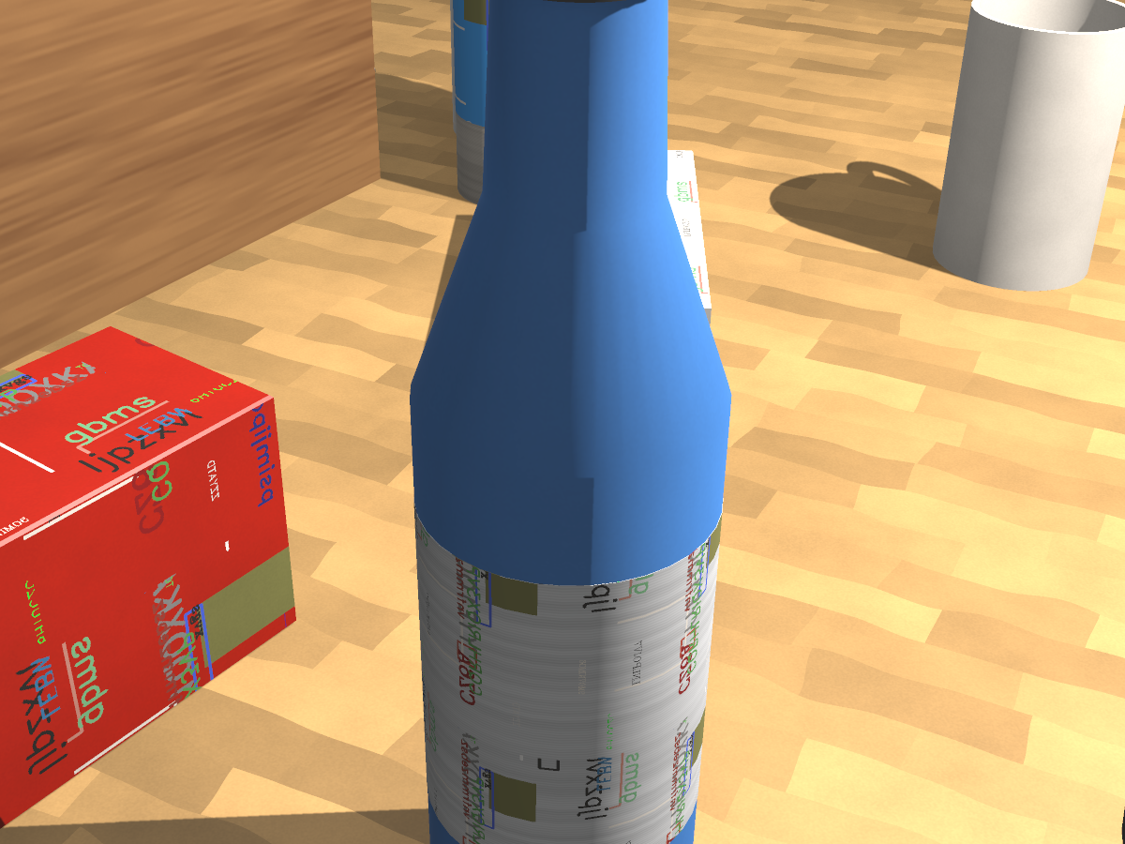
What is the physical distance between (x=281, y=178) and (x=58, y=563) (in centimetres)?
34.8

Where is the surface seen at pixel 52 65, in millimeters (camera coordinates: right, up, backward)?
(-187, 131, -538)

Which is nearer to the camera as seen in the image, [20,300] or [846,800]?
[846,800]

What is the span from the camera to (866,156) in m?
0.764

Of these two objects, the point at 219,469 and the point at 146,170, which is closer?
the point at 219,469

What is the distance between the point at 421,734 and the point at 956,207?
1.192 ft

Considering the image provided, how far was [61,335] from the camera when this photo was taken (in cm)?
57.9

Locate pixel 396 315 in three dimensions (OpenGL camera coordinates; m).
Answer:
(-0.068, 0.044, -0.600)

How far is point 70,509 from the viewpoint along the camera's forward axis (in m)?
0.345

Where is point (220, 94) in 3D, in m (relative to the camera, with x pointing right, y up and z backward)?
(-0.144, 0.138, -0.616)

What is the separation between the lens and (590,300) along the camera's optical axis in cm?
24.2

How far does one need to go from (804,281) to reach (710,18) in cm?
40.5

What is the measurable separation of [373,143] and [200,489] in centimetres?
36.9

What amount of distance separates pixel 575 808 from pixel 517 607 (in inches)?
1.98

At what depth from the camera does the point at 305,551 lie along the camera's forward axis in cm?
46.0

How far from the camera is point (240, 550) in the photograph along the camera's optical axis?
15.72 inches

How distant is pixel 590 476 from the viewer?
248 millimetres

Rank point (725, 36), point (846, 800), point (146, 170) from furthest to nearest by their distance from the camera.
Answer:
1. point (725, 36)
2. point (146, 170)
3. point (846, 800)

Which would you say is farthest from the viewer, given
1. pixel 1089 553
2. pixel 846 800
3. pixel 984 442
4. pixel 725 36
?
pixel 725 36

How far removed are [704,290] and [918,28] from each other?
1.709 feet

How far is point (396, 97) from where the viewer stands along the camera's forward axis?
0.833m

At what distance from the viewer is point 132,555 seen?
36.6cm

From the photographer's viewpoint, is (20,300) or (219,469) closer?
(219,469)
